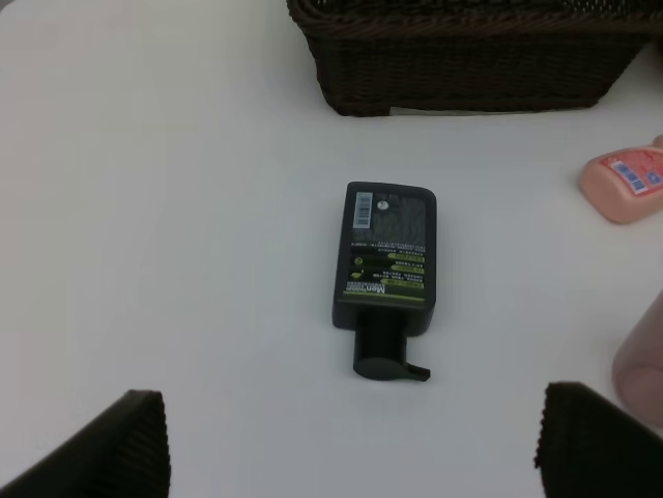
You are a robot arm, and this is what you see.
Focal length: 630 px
Estimate the camera's range to the dark basket at (467, 61). (in millimeters) Digits only. -> 472
Measure how far the pump bottle at (385, 265) and the dark basket at (467, 61) are from each other. (in millimeters) Digits only. -> 179
What's the spatial distance between the surface at (44, 302) and the surface at (545, 68)? (in millimeters) Digits only. -> 398
Which is the more distant of the surface at (545, 68) and the pump bottle at (385, 265)? -> surface at (545, 68)
please estimate depth for the surface at (564, 128)
(in millimeters) Digits only. -> 527
Say which is nearer to the lens: the surface at (244, 145) or the surface at (476, 307). -> surface at (476, 307)
